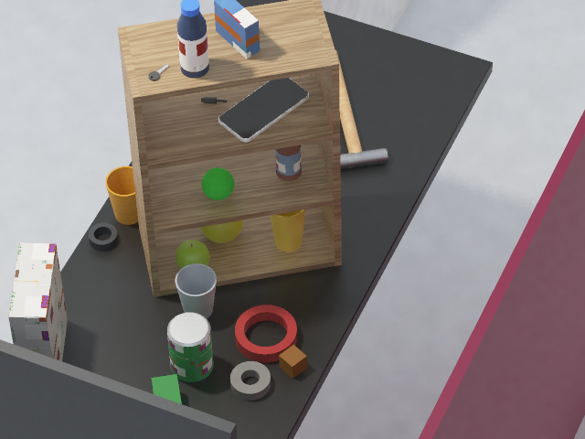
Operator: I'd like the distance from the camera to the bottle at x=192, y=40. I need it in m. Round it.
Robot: 4.2
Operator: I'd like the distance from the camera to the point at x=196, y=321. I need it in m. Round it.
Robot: 4.4
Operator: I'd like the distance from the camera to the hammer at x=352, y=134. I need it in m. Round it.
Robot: 4.8
